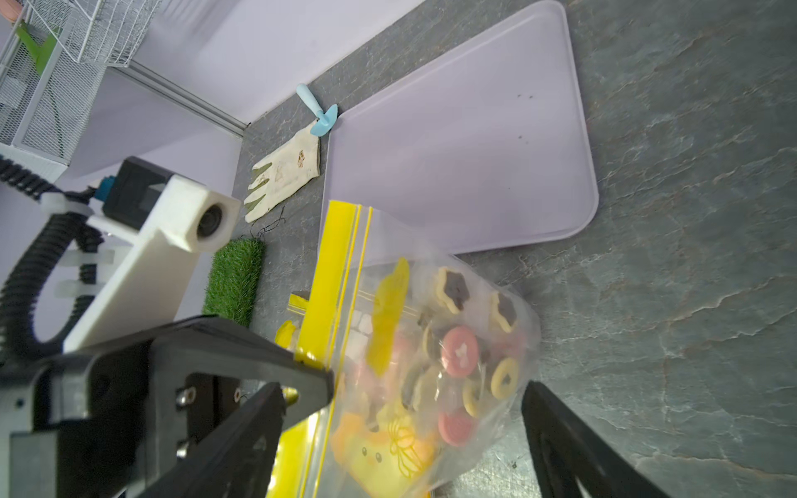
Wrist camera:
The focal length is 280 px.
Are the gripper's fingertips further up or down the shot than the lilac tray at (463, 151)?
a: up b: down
b
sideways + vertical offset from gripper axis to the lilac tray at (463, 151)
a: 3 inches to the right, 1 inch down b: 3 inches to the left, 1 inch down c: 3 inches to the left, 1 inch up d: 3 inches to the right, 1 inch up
d
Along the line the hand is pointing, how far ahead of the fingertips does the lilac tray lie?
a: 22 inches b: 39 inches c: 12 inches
c
